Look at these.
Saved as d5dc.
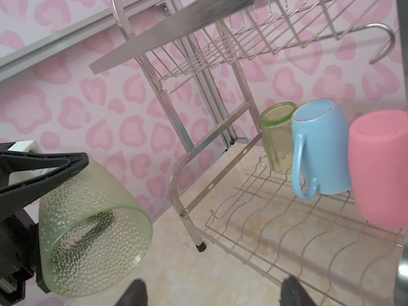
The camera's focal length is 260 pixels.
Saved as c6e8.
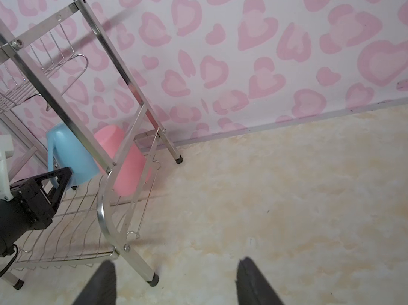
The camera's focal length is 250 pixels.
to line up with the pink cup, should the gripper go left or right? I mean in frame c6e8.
left
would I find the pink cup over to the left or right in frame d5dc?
right
